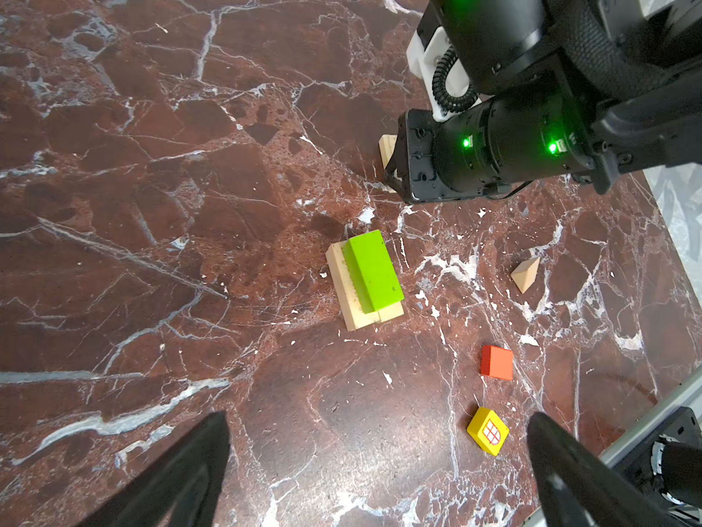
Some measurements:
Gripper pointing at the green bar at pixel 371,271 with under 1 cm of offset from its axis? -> No
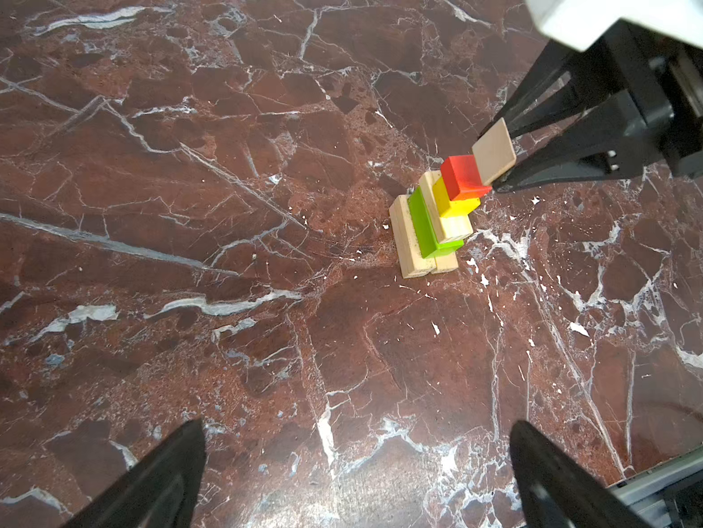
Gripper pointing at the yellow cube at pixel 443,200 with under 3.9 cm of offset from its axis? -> No
